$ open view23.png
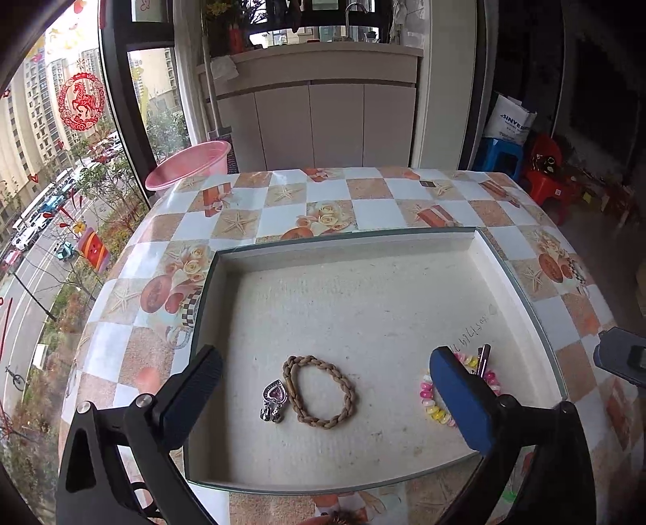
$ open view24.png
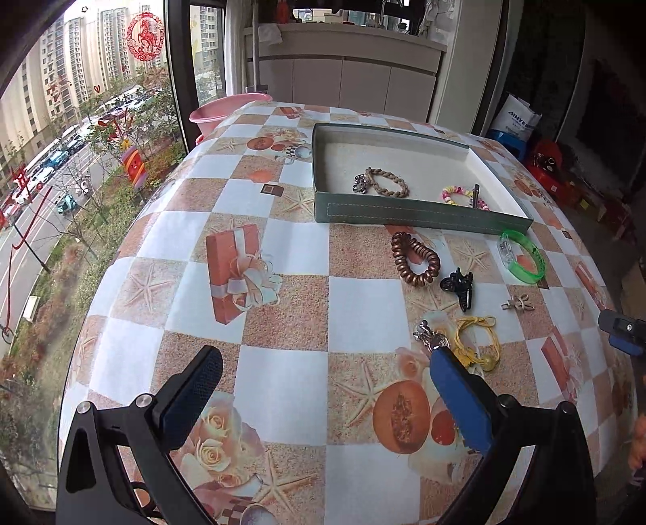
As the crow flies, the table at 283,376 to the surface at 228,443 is 0.062 m.
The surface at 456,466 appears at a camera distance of 0.119 m.
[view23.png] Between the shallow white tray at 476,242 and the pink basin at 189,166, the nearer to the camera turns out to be the shallow white tray.
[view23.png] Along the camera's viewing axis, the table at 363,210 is 0.325 m out.
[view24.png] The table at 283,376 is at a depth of 0.158 m.
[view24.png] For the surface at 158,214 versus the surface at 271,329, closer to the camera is the surface at 271,329.
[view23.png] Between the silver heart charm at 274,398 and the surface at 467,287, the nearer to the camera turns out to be the silver heart charm at 274,398.
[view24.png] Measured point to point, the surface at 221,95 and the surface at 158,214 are 1.548 m apart.
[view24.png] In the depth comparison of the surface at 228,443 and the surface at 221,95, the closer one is the surface at 228,443.
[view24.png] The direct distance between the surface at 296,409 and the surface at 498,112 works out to 1.910 m.
